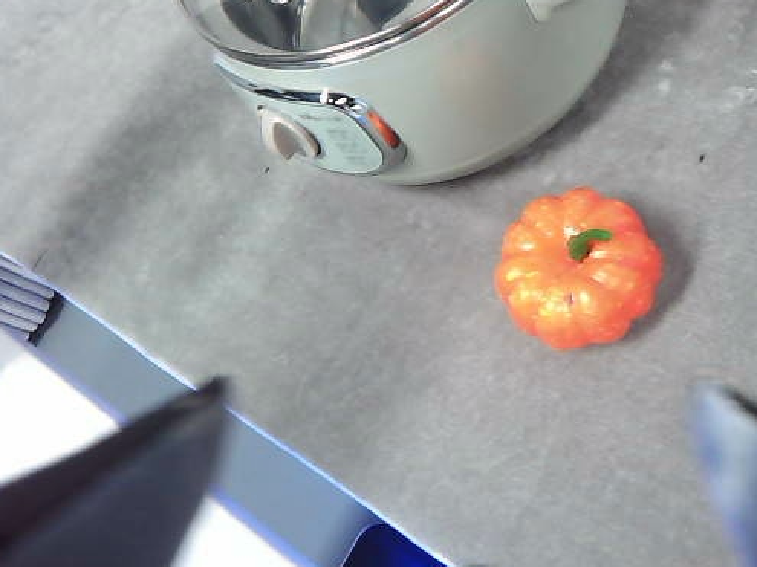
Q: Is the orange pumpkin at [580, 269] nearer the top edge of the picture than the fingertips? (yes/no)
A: Yes
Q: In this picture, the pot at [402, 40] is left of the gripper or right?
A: Left
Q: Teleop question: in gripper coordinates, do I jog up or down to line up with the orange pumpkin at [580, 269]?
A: Down
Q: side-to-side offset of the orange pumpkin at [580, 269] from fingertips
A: Right 6 cm
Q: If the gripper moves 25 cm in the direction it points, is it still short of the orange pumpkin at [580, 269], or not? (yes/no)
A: No
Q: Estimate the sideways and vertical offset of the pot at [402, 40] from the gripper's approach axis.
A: Left 3 cm / up 5 cm
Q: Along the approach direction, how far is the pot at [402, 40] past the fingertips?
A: 22 cm
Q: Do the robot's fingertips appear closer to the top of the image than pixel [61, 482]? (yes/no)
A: Yes
